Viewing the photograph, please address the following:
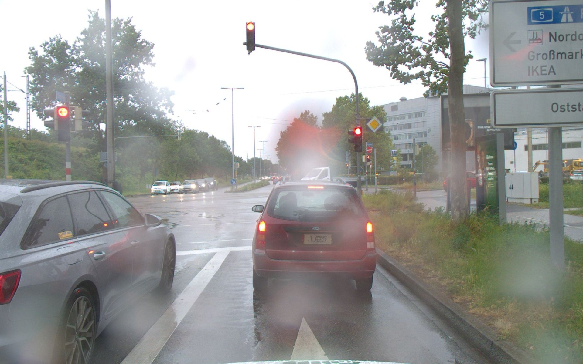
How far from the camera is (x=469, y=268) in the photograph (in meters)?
7.01

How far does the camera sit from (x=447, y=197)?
7107 millimetres

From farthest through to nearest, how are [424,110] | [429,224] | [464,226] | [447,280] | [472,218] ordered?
[429,224], [472,218], [464,226], [424,110], [447,280]

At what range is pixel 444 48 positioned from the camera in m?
6.97

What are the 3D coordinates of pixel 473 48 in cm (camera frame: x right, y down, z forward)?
(250, -176, 692)

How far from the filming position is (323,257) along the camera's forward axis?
6054 mm

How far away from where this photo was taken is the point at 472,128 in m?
7.02

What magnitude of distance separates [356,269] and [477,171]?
2.40 m

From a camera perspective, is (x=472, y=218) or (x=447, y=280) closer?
(x=447, y=280)

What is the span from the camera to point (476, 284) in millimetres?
6932

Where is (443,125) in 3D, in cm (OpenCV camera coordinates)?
(212, -74, 707)

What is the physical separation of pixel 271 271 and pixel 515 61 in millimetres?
4321

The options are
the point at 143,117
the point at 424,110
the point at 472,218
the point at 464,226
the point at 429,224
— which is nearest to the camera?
the point at 424,110

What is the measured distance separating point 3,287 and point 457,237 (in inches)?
293

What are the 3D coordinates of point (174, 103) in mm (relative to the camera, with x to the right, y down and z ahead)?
(-16343, -9641, 65993)

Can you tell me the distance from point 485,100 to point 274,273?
376 cm

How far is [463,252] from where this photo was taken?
7264 millimetres

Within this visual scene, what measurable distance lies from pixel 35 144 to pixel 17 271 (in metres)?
67.9

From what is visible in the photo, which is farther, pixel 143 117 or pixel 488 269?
pixel 143 117

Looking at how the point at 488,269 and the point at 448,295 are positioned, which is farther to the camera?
the point at 488,269

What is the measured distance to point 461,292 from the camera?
6.95 m

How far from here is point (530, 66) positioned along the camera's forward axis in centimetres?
676

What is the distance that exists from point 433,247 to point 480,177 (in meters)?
1.90
